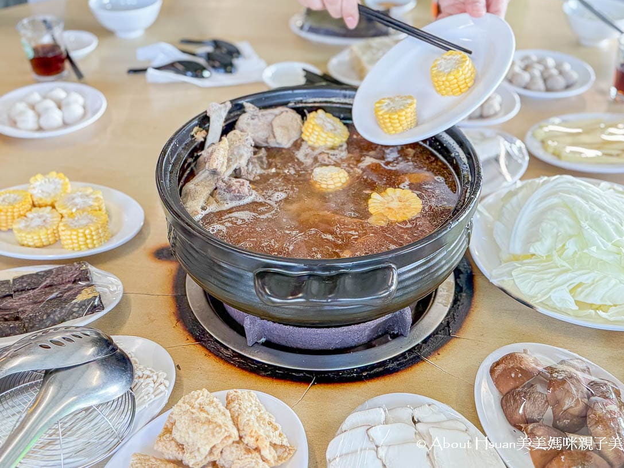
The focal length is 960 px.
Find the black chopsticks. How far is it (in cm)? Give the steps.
Position in the image: (409, 30)
Opposite edges: (359, 7), (469, 53)
Apparent size = sqrt((469 - 359)**2 + (53 - 7)**2) = 119 px
True size ~ 14.0 cm
Depth = focal length * true size / apparent size = 960 * 14.0 / 119 = 112.9 cm
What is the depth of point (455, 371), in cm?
100.8
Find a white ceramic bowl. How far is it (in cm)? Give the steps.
Position in the image: (126, 9)
Opposite edges: (89, 7), (159, 10)
Apparent size = sqrt((159 - 89)**2 + (10 - 7)**2) = 70 px
True size ~ 12.0 cm
Depth = focal length * true size / apparent size = 960 * 12.0 / 70 = 164.6 cm
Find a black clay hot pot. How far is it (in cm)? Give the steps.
Position in the image: (316, 277)
Opposite edges: (169, 224), (464, 250)
Apparent size = sqrt((464 - 169)**2 + (250 - 224)**2) = 296 px
True size ~ 29.3 cm
Depth = focal length * true size / apparent size = 960 * 29.3 / 296 = 95.0 cm
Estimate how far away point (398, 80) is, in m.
1.177
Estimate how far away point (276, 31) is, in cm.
166.5
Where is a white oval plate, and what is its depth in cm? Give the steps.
Position in the image: (420, 85)
Opposite edges: (355, 126), (511, 30)
Apparent size = sqrt((511 - 355)**2 + (126 - 30)**2) = 183 px
True size ~ 22.1 cm
Depth = focal length * true size / apparent size = 960 * 22.1 / 183 = 115.9 cm
